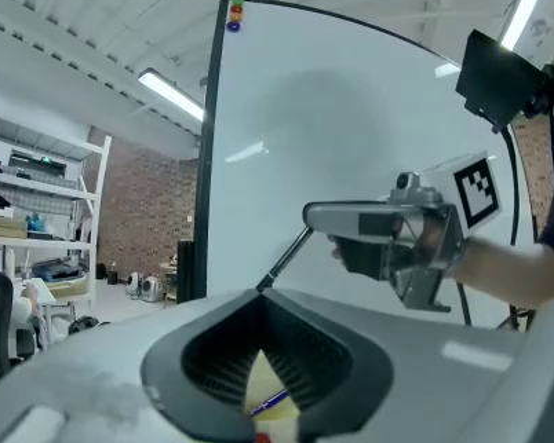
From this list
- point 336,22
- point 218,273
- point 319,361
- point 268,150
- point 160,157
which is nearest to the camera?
point 319,361

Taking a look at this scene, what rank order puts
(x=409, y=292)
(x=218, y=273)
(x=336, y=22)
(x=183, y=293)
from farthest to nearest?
(x=336, y=22) > (x=218, y=273) > (x=183, y=293) > (x=409, y=292)

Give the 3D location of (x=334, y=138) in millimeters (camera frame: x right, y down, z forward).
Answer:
(103, -142, 341)

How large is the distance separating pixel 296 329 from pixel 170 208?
380.8cm

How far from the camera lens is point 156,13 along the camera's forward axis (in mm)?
970

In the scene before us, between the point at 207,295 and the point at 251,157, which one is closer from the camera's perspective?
the point at 207,295

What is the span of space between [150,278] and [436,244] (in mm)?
4071

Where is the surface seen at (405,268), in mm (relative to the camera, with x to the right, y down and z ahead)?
(131, 51, 202)

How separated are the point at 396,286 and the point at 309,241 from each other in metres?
0.141

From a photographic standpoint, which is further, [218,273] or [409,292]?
[218,273]

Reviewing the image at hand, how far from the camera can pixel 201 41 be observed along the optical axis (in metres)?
1.371

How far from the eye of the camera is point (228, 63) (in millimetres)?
300

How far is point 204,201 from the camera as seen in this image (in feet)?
0.927

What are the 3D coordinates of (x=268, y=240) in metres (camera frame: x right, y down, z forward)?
(-0.013, 0.027, 0.306)

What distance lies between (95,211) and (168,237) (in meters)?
2.107

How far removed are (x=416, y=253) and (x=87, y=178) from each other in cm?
595.2

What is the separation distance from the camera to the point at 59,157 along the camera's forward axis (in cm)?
137.0

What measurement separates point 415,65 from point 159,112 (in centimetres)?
295.7

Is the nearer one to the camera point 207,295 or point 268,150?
point 207,295

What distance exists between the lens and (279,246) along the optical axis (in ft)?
1.014

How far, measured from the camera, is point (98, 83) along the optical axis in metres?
1.565

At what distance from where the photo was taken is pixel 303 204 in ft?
1.056

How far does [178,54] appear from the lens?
1.472 metres
